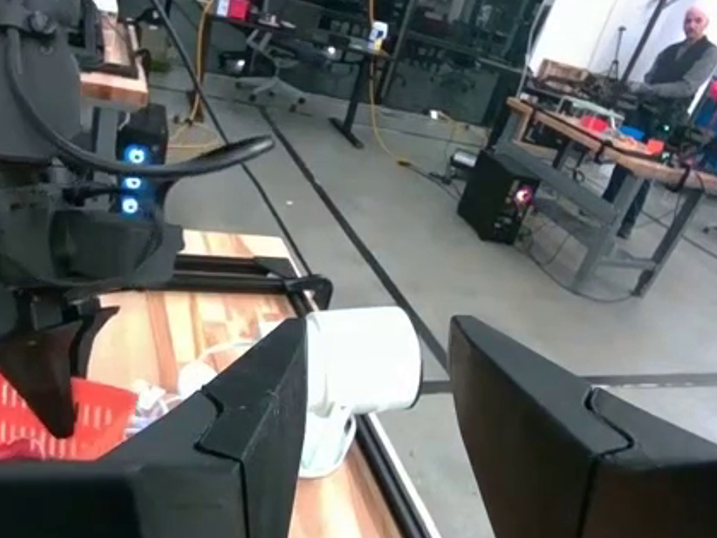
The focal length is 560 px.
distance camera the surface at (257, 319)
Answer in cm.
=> Seen from the camera, the surface at (257, 319) lies at a depth of 77.9 centimetres.
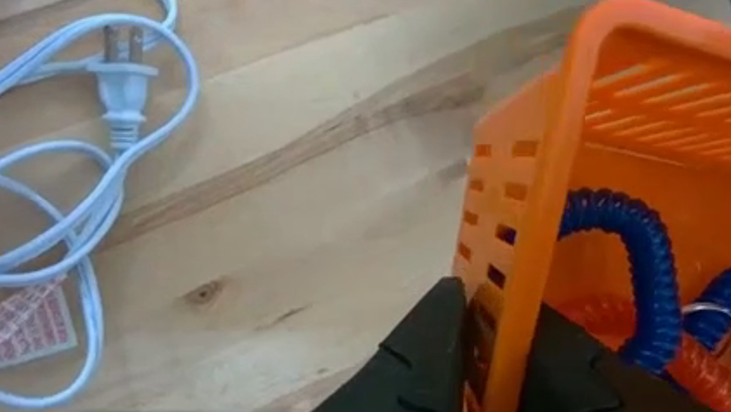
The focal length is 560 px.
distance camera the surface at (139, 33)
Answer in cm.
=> Seen from the camera, the surface at (139, 33) lies at a depth of 25.1 centimetres.
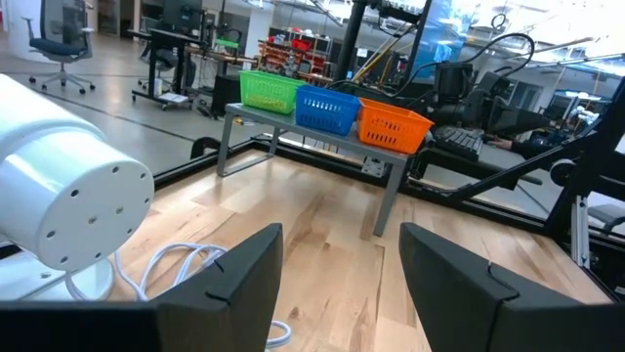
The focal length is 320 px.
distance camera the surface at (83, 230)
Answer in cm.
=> Seen from the camera, the surface at (83, 230) lies at a depth of 21.8 centimetres.
